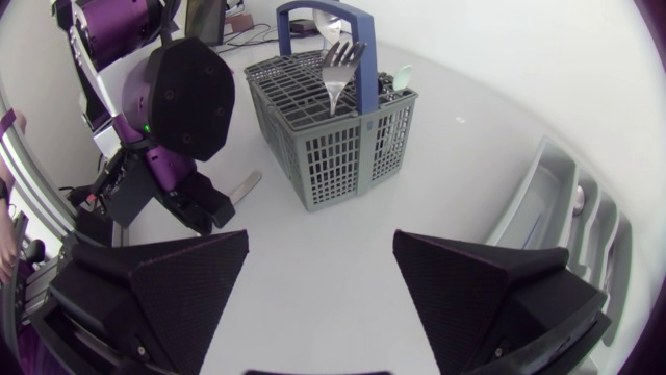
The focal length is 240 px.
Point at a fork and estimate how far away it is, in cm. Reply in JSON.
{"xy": [340, 63], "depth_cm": 17.0}
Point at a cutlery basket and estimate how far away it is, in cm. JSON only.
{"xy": [338, 152], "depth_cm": 22.8}
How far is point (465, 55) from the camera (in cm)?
55.3
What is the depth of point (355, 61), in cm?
17.0
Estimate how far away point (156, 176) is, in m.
0.165
